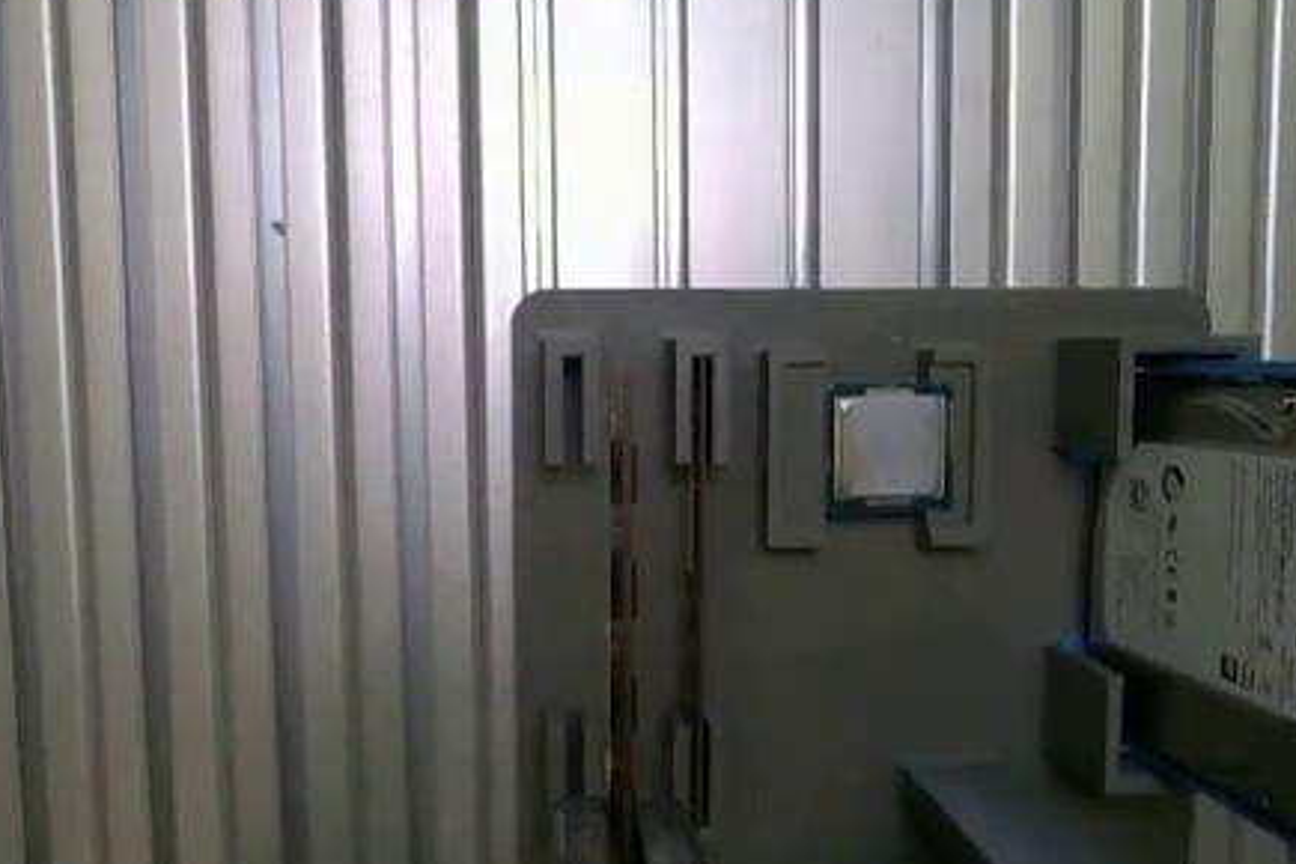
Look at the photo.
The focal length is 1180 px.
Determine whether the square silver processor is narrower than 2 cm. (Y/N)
N
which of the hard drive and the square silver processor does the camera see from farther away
square silver processor
